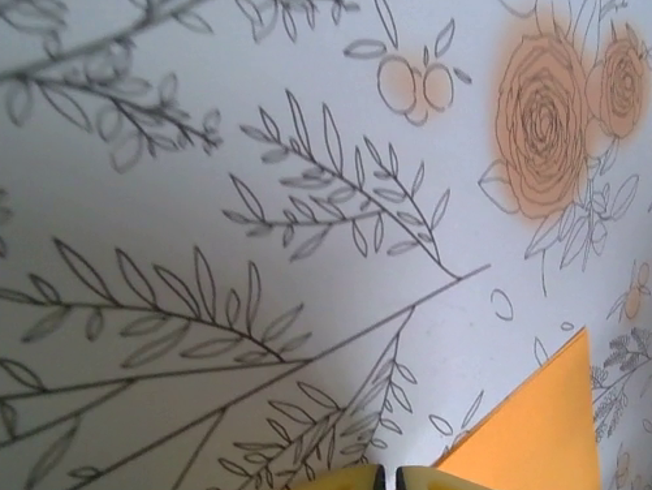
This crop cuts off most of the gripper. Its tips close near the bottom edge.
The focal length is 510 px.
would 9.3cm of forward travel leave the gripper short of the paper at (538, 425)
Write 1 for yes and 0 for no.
0
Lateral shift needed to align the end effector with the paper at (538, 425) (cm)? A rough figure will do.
Maybe 4cm right.
